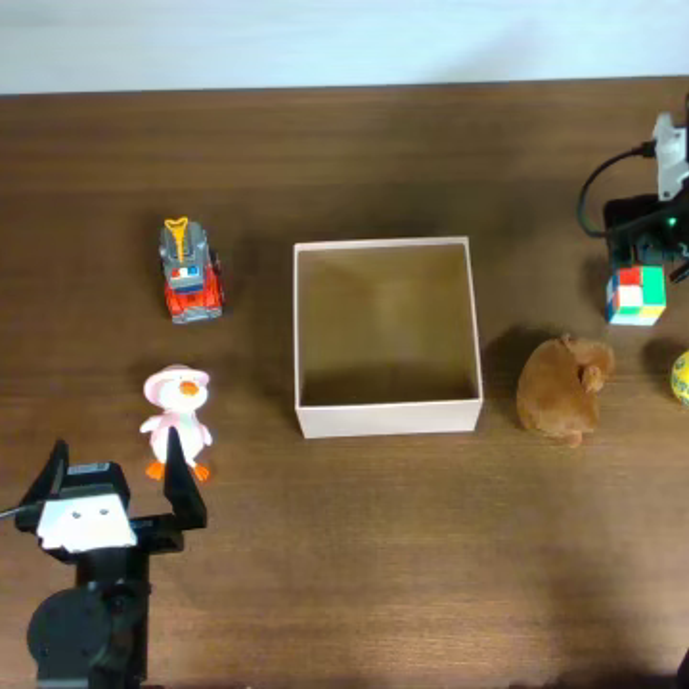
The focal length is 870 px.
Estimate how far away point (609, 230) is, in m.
0.834
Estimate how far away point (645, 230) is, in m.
0.814
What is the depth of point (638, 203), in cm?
81.5
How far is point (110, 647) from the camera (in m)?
0.603
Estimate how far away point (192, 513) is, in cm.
73.2
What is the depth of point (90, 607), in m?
0.600
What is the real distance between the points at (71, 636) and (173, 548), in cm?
15.5
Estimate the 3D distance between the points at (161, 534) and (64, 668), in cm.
14.4
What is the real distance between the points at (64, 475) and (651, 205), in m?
0.584
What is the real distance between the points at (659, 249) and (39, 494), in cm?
58.6
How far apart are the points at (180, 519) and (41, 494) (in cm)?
11.4
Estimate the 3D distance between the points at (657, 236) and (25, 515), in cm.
60.2
